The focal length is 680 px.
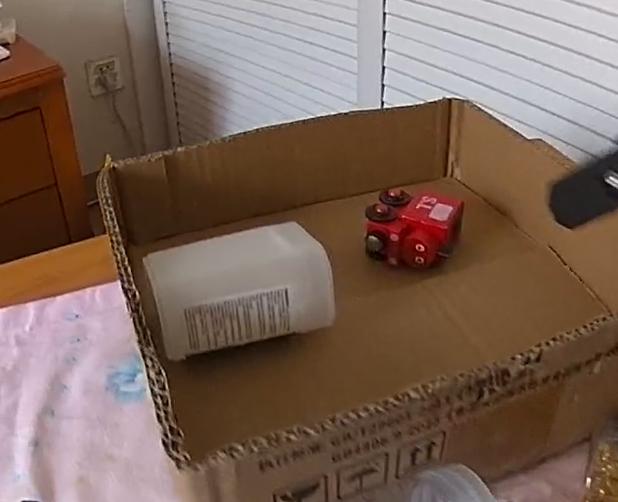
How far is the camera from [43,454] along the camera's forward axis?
298 mm

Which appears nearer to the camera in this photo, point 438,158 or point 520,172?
point 520,172

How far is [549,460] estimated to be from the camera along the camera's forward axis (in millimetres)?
289

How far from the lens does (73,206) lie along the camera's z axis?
117.8 cm

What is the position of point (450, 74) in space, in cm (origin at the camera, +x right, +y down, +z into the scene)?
(16.8, -21.4, 78.2)

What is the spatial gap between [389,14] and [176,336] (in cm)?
64.7

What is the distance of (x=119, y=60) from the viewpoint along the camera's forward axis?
59.48 inches

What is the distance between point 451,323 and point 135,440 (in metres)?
0.172

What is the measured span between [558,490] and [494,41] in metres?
0.554

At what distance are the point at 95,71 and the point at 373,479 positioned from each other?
4.724ft

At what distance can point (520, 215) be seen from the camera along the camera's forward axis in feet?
1.400

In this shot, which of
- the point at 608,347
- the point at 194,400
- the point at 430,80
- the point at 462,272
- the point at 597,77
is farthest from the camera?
the point at 430,80

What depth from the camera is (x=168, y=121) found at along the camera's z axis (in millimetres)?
1612

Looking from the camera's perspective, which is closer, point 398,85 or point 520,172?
point 520,172

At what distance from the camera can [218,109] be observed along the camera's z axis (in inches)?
54.35

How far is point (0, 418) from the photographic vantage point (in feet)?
1.042

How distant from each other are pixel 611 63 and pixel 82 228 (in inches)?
37.43

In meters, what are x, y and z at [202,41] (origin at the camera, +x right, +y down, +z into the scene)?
(-0.211, -0.434, 1.334)

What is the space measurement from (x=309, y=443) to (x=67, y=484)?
0.457ft

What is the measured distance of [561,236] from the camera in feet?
1.276

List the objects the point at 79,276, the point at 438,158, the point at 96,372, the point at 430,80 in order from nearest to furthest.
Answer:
the point at 96,372
the point at 79,276
the point at 438,158
the point at 430,80

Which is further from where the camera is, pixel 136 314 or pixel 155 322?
pixel 155 322

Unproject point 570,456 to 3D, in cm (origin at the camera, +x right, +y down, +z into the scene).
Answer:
(12.3, 9.2, 29.0)
